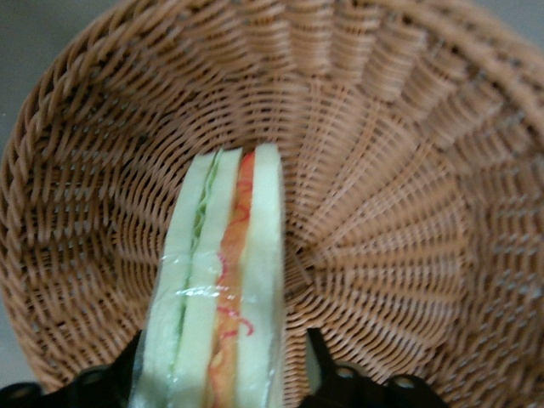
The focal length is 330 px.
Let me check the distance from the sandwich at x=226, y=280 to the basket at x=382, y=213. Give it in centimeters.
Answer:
10.0 centimeters.
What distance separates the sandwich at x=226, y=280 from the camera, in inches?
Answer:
5.1 inches.
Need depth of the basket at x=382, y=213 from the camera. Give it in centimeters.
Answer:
18.4 centimeters.
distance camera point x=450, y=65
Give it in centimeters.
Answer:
13.5 centimeters.
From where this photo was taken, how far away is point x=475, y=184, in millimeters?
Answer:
168 millimeters.
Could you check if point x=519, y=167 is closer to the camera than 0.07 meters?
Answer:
No.
